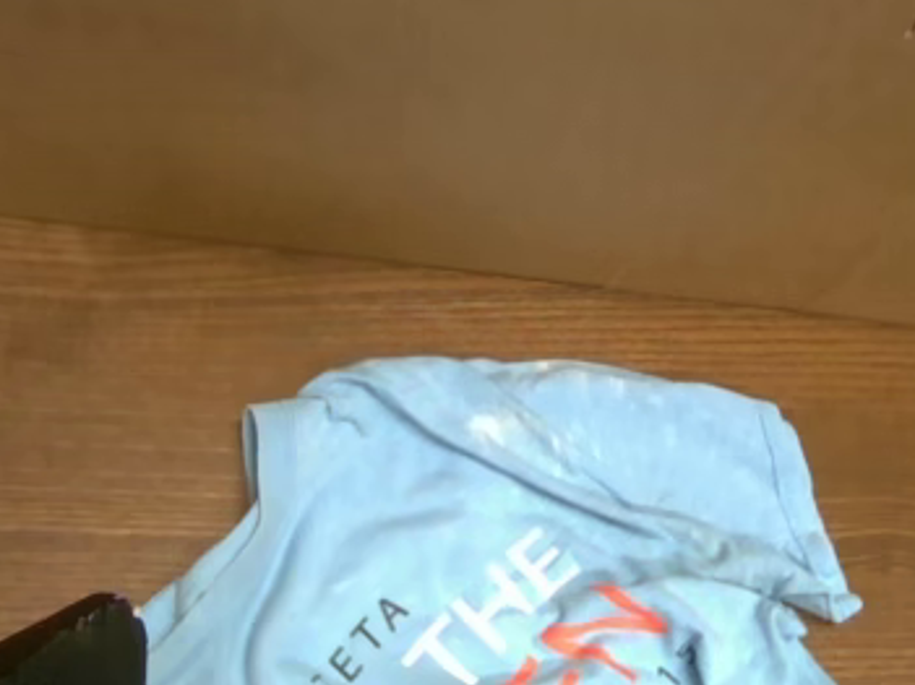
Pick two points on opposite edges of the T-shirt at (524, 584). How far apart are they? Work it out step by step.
True size ≈ 34.7 cm
Opposite edges: (173, 584), (845, 584)
Size in the image = 845 - 173 = 672 px
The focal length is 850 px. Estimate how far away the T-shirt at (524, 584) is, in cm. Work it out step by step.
Distance = focal length * true size / size in the image = 850 * 34.7 / 672 = 43.9 cm
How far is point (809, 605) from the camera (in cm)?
46.4
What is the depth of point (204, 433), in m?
0.413
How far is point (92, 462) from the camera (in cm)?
38.9
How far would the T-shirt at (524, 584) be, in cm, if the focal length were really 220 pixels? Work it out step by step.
Distance = focal length * true size / size in the image = 220 * 34.7 / 672 = 11.4 cm
